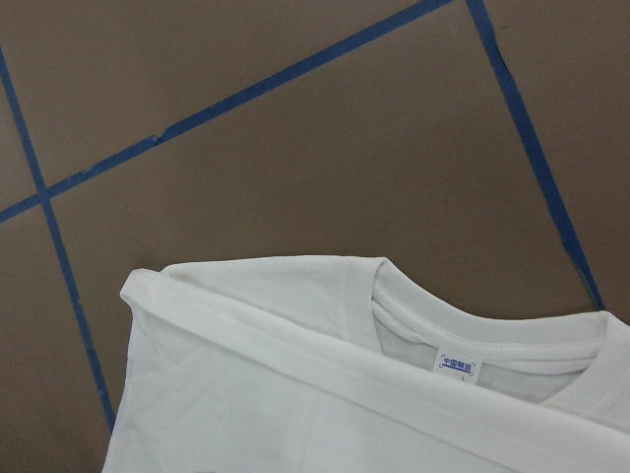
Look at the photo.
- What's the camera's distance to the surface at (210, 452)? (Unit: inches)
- Its depth is about 14.3 inches.
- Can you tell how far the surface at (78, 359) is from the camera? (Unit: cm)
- Somewhere near 39.9 centimetres.
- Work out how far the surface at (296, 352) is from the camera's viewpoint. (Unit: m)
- It's about 0.343 metres away.
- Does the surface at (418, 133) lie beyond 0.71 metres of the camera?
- no
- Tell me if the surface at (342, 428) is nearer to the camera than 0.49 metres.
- yes
